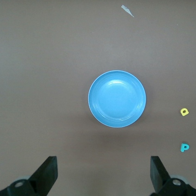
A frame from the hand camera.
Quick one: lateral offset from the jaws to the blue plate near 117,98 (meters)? right by 0.020
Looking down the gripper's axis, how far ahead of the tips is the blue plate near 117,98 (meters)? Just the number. 0.401
